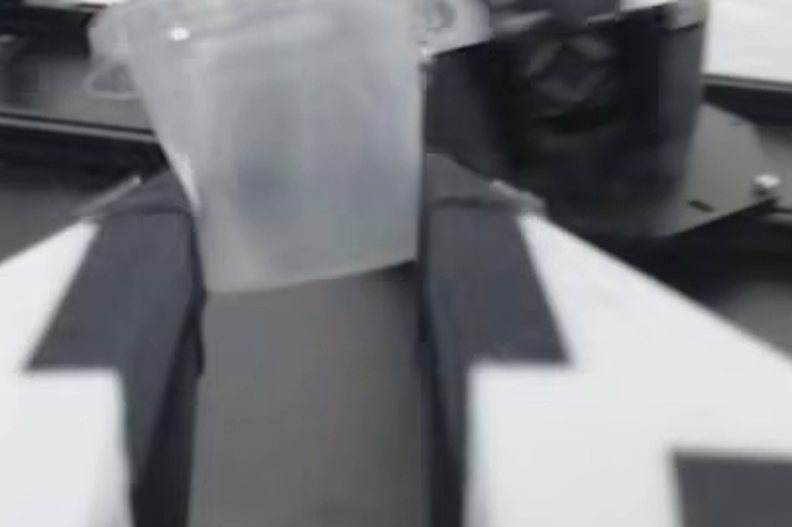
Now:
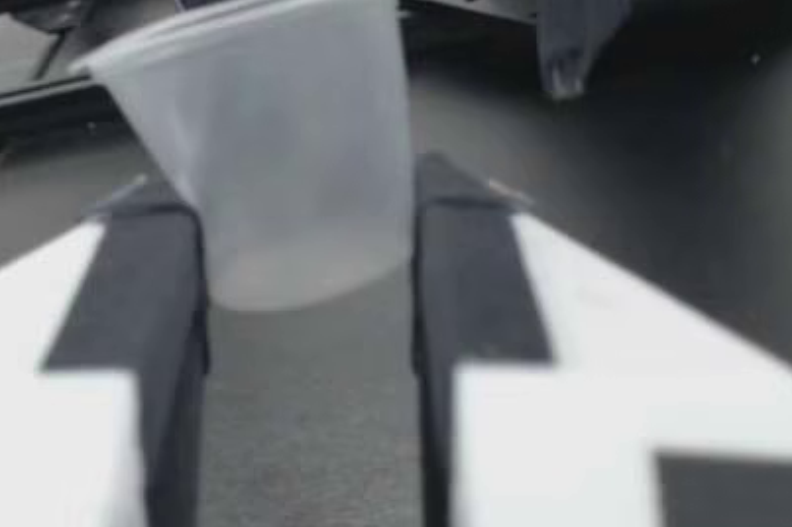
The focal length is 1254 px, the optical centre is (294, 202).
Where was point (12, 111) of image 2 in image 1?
out of view
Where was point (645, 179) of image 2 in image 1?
hidden
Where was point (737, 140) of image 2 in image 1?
hidden
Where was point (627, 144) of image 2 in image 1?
hidden
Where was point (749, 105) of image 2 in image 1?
hidden
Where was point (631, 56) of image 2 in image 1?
hidden
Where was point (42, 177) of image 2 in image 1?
out of view
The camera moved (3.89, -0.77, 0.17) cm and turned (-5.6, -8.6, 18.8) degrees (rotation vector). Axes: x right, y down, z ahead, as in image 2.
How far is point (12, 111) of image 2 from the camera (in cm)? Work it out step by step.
Same point in image 1: out of view, so can't triangulate
Depth ≈ 64.4 cm
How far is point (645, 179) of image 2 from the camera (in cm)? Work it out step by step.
Same point in image 1: hidden, so can't triangulate
Depth ≈ 44.1 cm
